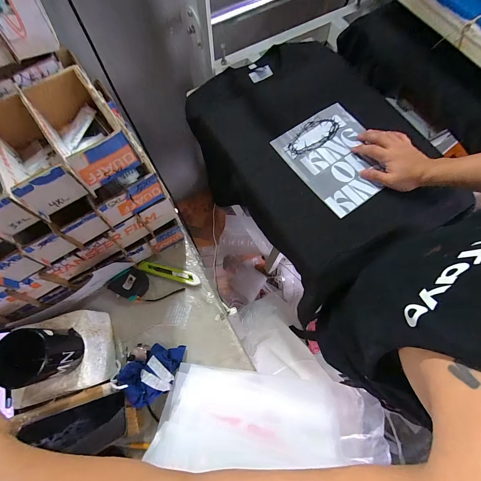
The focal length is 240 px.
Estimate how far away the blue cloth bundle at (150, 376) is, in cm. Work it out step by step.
Edges: (124, 392), (185, 346)
Actual span across the view: about 16.0 cm
Apparent span = sqrt((185 - 124)^2 + (392 - 346)^2) = 76 px
Depth = focal length * actual span / apparent span = 240 * 16.0 / 76 = 50.5 cm
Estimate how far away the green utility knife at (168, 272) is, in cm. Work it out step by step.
Edges: (137, 264), (200, 283)
Actual span across the view: about 16.5 cm
Apparent span = sqrt((200 - 137)^2 + (283 - 264)^2) = 66 px
Depth = focal length * actual span / apparent span = 240 * 16.5 / 66 = 60.0 cm
